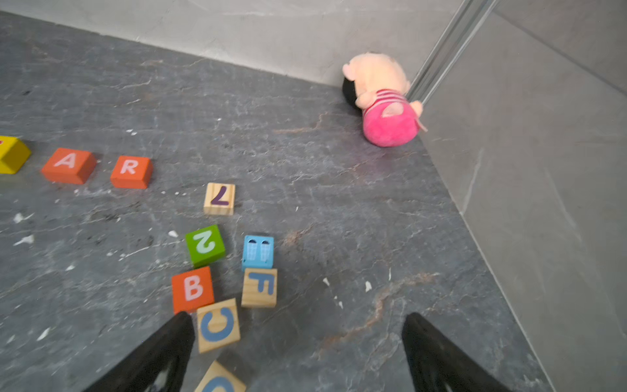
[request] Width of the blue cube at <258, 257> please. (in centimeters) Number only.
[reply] 2.8
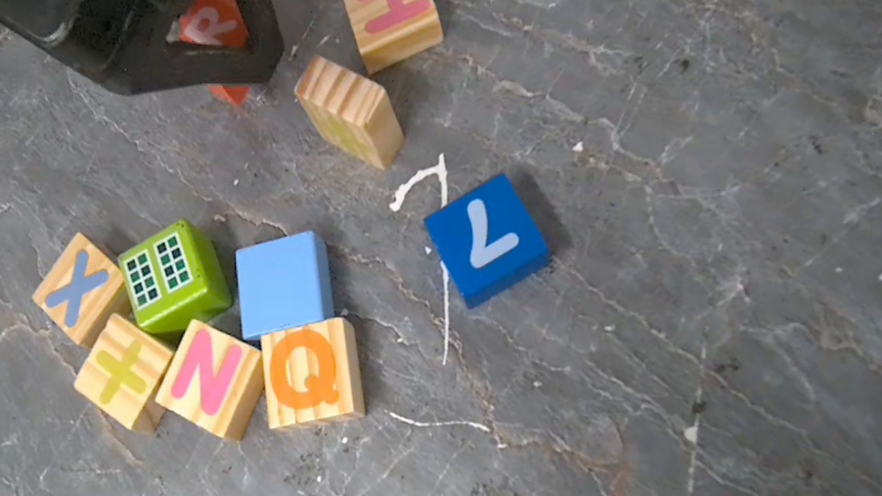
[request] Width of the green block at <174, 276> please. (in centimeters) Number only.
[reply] 3.2
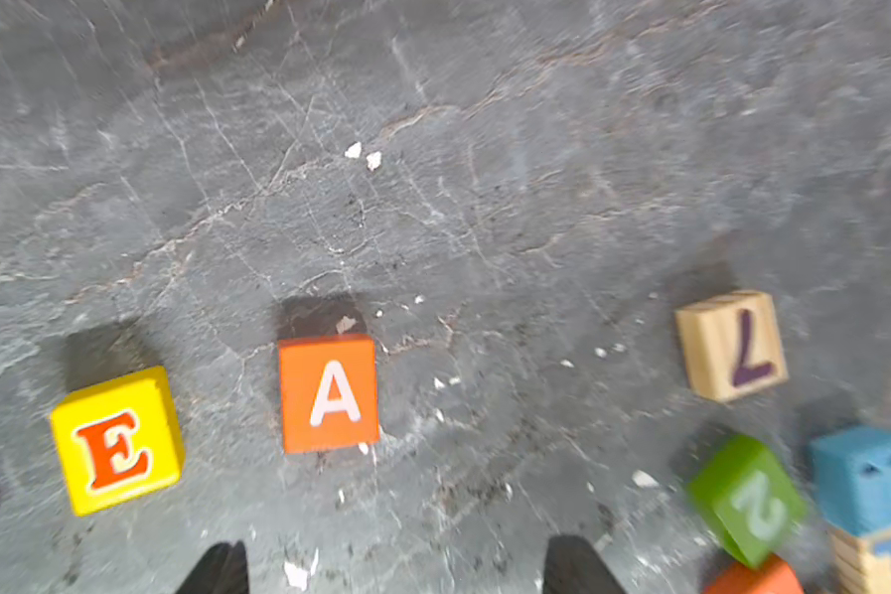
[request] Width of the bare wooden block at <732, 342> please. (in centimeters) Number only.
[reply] 3.4
